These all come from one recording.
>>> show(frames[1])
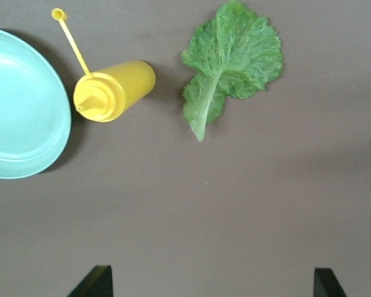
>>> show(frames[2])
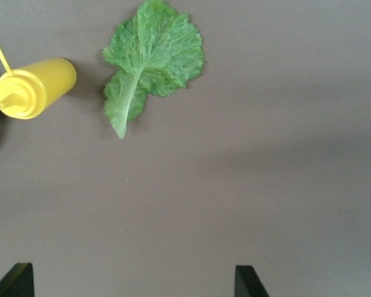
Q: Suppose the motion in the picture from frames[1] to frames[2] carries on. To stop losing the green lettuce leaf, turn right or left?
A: left
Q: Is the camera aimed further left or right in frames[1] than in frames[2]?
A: left
